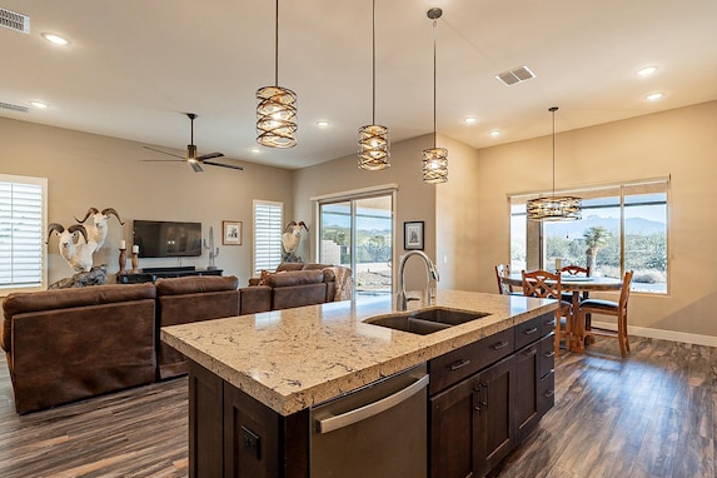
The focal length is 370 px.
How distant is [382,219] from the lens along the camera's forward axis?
693 centimetres

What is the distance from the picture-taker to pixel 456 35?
3291 mm

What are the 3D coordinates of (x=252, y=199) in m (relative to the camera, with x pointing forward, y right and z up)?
(8.20, -2.33, 0.86)

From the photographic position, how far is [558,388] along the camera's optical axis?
3368 mm

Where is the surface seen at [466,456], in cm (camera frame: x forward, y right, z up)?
(178, 53, -106)

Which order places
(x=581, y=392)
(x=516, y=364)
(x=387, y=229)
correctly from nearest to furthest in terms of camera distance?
(x=516, y=364) < (x=581, y=392) < (x=387, y=229)

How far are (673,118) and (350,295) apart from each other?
17.5ft

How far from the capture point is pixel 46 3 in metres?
2.93

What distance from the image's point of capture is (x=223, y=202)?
776cm

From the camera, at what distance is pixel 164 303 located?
11.6ft

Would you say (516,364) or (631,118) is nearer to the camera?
(516,364)

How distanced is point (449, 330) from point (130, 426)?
248 centimetres

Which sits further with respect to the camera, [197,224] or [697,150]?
[197,224]

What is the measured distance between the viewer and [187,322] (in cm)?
368

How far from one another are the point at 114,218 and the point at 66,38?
3730 millimetres

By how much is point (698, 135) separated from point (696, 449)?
4285mm

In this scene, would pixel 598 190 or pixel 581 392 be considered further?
pixel 598 190

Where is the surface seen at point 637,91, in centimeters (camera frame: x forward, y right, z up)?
(441, 337, 177)

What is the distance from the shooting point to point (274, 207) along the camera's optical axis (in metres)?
8.62

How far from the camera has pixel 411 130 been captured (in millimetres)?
5952

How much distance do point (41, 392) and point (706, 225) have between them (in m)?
7.33

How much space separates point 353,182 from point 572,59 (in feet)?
14.4

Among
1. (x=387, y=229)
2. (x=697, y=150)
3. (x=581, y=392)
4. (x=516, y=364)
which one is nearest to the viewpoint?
(x=516, y=364)
